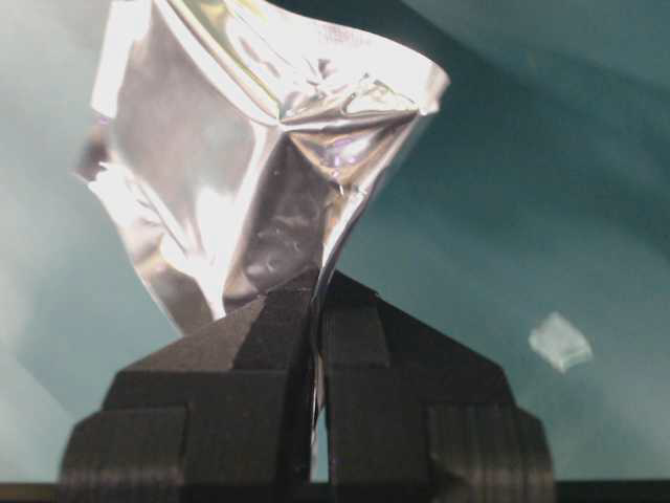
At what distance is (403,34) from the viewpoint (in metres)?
0.185

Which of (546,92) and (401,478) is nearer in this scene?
(401,478)

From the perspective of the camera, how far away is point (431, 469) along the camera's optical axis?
7.7 centimetres

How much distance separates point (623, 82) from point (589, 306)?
0.057m

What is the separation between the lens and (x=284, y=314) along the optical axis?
117mm

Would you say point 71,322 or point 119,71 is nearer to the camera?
point 119,71

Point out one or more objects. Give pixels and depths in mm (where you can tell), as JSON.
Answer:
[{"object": "small pale scrap", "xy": [560, 342], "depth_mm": 184}, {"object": "crinkled bag", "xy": [242, 157]}]

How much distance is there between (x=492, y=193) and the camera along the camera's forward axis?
0.183 meters

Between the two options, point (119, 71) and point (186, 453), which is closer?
point (186, 453)

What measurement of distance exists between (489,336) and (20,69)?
0.203 meters

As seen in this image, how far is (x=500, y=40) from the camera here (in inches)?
6.80

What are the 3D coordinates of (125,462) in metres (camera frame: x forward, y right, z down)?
(0.078, -0.024, 0.023)

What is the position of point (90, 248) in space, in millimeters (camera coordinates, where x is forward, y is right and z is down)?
(266, -94, -5)

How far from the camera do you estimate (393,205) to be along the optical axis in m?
0.199

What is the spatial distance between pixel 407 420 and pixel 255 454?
0.018 m

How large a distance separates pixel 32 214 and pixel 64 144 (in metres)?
0.037

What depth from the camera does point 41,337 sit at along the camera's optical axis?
29.4cm

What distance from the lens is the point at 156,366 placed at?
0.306ft
